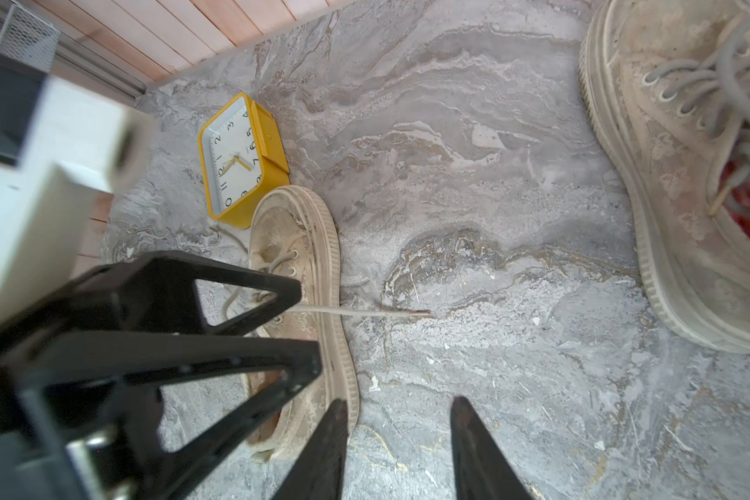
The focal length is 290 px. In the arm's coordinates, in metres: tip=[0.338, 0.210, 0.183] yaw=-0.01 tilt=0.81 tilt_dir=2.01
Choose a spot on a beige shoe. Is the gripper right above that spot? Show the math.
Beige shoe: at (294, 244)
Where the gripper would land: (485, 363)
Error right in the image ≈ -0.168 m
Error up in the image ≈ 0.098 m
Image right, in the arm's axes = (cos(yaw), sin(yaw)) = (cos(-0.01), sin(-0.01)) = (1.000, -0.010)
Image up, in the arm's axes = (-sin(yaw), cos(yaw)) = (0.010, 1.000)
Move = error right · image right + error up · image up = -0.168 · (1.000, -0.010) + 0.098 · (0.010, 1.000) = (-0.167, 0.100) m
New position = tip + move = (0.338, 0.210) + (-0.167, 0.100) = (0.171, 0.310) m
Length of the move = √((-0.167)² + 0.100²) = 0.195 m
Lined up (within 0.02 m)? 0.195 ≥ 0.02, so no
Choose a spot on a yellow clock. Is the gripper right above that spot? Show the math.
Yellow clock: at (239, 142)
Where the gripper would land: (485, 363)
Error right in the image ≈ -0.289 m
Error up in the image ≈ 0.241 m
Image right, in the arm's axes = (cos(yaw), sin(yaw)) = (cos(-0.01), sin(-0.01)) = (1.000, -0.010)
Image up, in the arm's axes = (-sin(yaw), cos(yaw)) = (0.010, 1.000)
Move = error right · image right + error up · image up = -0.289 · (1.000, -0.010) + 0.241 · (0.010, 1.000) = (-0.287, 0.244) m
New position = tip + move = (0.338, 0.210) + (-0.287, 0.244) = (0.051, 0.454) m
Length of the move = √((-0.287)² + 0.244²) = 0.377 m
Lined up (within 0.02 m)? 0.377 ≥ 0.02, so no
